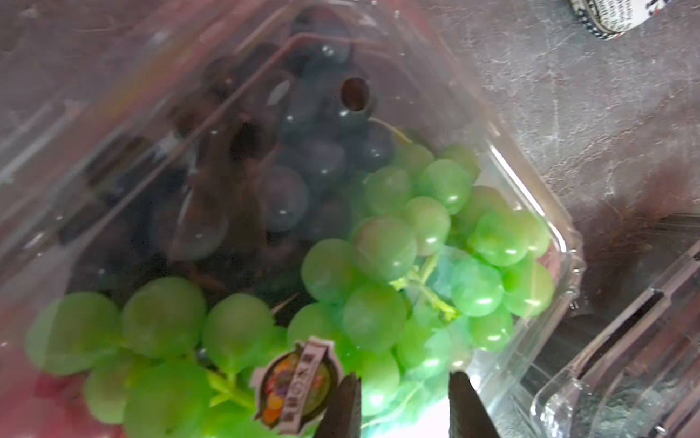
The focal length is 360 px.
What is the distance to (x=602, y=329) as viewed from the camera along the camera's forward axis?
0.17m

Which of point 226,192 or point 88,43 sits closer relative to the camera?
point 226,192

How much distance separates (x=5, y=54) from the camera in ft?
0.48

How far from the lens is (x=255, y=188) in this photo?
10.7 cm

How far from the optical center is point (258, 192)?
0.11 metres

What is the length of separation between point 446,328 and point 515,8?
172 mm

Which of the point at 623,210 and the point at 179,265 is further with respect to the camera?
the point at 623,210

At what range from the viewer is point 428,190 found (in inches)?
4.70

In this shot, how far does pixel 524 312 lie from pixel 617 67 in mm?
192

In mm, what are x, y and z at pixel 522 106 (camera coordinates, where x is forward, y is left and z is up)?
(198, -102, 63)

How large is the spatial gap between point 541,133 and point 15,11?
0.800ft

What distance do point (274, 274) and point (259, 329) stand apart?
1.5cm

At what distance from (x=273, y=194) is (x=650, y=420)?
0.18 metres

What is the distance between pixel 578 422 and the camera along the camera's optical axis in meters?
0.16

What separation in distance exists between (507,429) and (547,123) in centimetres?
18.2

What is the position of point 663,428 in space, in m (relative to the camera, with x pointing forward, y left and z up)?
(0.143, -0.133, -0.083)

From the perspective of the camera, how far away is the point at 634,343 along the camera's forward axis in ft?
0.52

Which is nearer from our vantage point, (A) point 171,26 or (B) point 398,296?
(B) point 398,296

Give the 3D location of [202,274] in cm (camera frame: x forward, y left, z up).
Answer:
(10.8, 3.9, -1.3)

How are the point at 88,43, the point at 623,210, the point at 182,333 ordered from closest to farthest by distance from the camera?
the point at 182,333 → the point at 88,43 → the point at 623,210

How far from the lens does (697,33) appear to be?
0.734 feet

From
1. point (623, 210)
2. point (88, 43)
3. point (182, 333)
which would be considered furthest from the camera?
point (623, 210)

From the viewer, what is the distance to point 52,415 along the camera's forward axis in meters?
0.12
